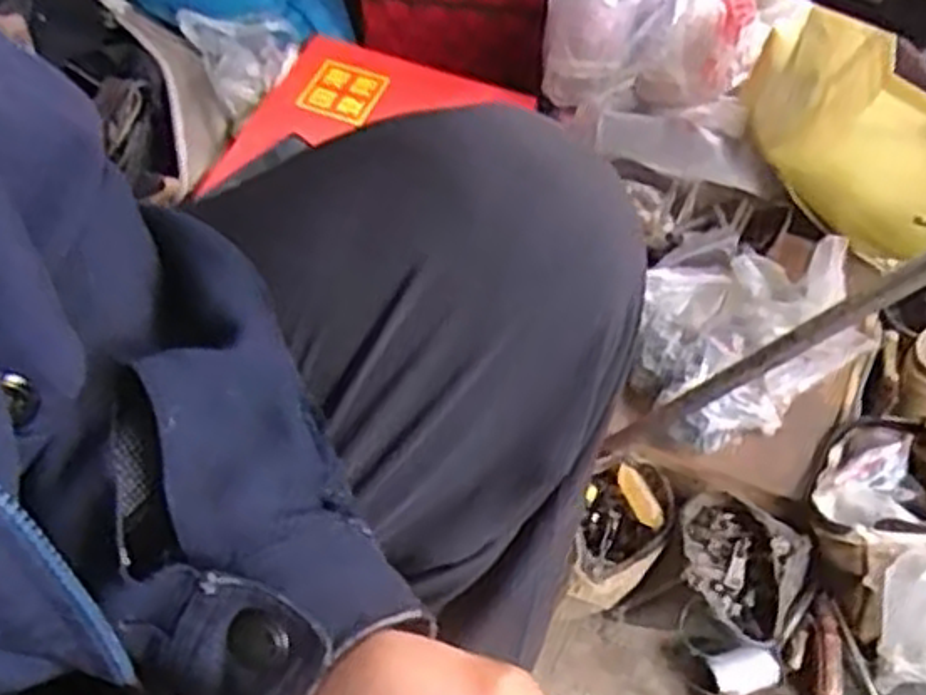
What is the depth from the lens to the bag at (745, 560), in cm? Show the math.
Opposite edges: (740, 499), (740, 643)
Physical size across the line of sight: about 10.3 cm
Apparent size = 643 - 499 = 144 px
Focal length: about 1030 px
Distance from the camera = focal length * physical size / apparent size = 1030 * 10.3 / 144 = 73.7 cm
